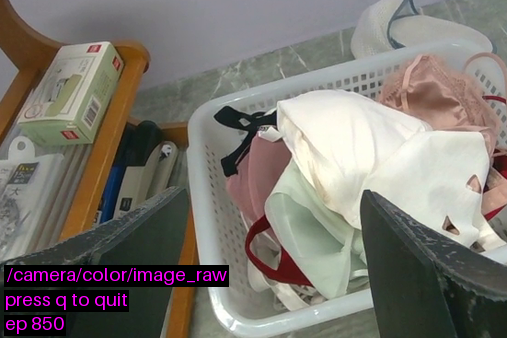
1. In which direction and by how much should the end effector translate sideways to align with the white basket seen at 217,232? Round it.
left by 6 centimeters
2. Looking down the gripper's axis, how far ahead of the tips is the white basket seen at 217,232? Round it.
9 centimeters
